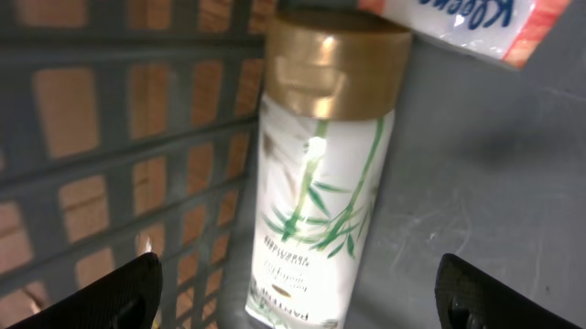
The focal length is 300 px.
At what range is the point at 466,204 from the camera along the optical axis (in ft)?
0.407

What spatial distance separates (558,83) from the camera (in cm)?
9.5

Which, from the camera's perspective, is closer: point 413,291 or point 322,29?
point 322,29

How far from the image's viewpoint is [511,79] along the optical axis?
0.101m

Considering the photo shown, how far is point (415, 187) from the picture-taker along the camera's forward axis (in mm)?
133

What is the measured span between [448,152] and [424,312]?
0.292 feet

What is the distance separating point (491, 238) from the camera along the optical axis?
123 mm

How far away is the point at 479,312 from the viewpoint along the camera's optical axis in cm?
7.0

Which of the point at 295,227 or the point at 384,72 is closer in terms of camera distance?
the point at 384,72

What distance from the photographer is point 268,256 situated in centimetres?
14.6

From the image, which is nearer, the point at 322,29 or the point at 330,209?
the point at 322,29

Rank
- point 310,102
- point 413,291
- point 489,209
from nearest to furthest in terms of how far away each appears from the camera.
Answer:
point 310,102
point 489,209
point 413,291

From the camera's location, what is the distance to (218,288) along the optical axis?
0.221m

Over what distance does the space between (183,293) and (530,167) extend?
0.632 feet

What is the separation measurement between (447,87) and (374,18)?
0.040 metres

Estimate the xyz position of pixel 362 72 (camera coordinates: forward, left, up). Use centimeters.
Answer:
(9.0, -2.1, 2.8)

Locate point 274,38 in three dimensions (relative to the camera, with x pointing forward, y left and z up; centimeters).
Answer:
(9.6, 0.6, 4.1)

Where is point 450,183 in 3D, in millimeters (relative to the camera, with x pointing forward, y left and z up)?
(124, -65, -7)

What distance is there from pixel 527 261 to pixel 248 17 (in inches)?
5.81

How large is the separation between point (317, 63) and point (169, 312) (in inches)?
6.99

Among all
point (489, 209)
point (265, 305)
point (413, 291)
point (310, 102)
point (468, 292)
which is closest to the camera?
point (468, 292)

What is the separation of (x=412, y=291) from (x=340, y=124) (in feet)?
0.351

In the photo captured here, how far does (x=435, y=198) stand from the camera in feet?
0.427
